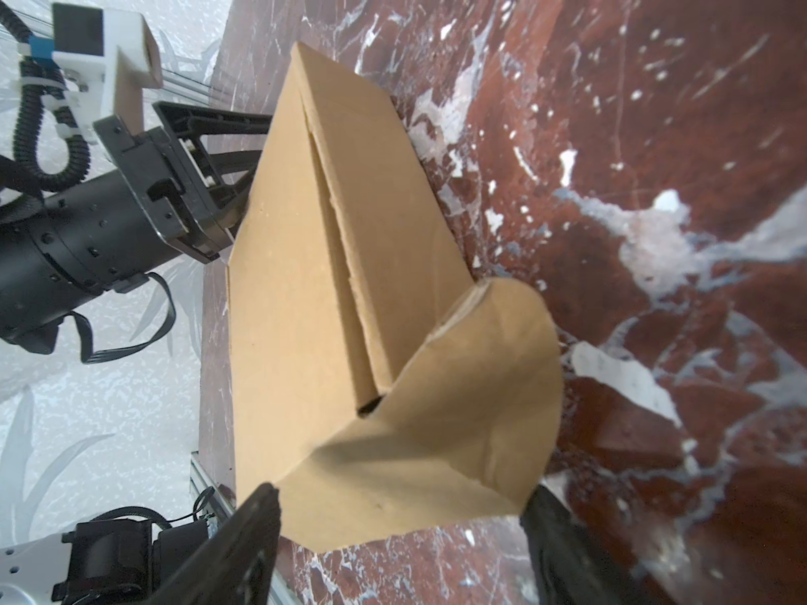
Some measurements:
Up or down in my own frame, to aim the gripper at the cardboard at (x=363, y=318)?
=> up
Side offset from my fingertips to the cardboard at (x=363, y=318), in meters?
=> left: 0.010 m
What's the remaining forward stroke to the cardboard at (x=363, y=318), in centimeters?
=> 2.1 cm
